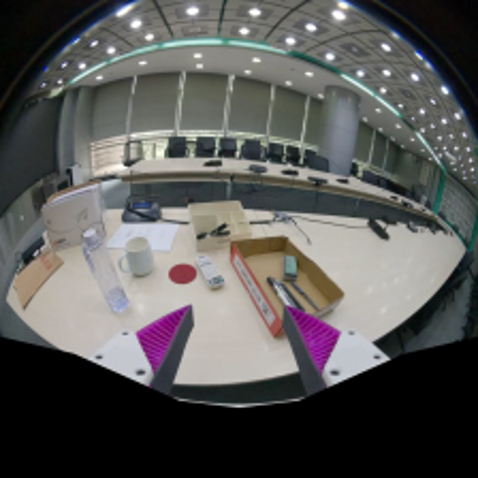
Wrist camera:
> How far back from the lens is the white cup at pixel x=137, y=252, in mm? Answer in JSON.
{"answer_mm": 475}
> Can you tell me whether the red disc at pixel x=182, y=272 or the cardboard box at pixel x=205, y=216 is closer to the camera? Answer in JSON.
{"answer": "red disc"}
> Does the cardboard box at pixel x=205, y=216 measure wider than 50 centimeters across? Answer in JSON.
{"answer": false}
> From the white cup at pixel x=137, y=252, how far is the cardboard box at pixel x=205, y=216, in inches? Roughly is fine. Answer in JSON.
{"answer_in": 13}
